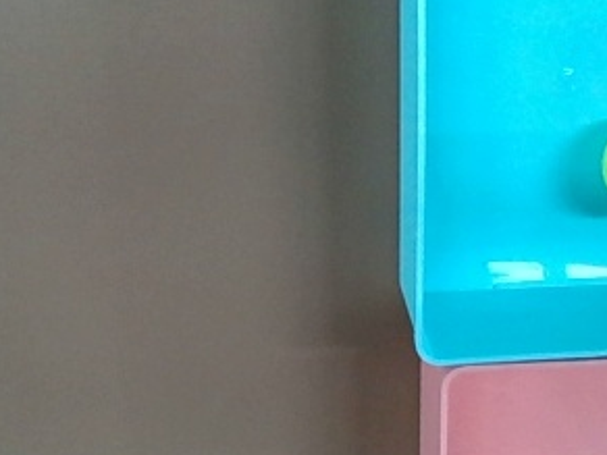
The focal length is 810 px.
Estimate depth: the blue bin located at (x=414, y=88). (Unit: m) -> 0.467 metres.
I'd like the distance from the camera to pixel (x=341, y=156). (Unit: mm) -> 550 millimetres.
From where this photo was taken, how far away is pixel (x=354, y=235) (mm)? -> 565 millimetres.
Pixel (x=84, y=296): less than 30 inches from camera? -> Yes.
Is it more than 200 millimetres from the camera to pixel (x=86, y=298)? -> Yes.
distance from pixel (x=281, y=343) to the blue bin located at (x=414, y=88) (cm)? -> 21.4 centimetres.
